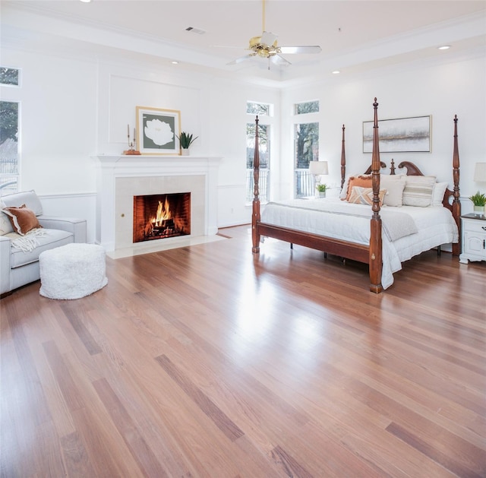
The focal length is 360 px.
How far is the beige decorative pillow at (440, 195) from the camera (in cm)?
524.6
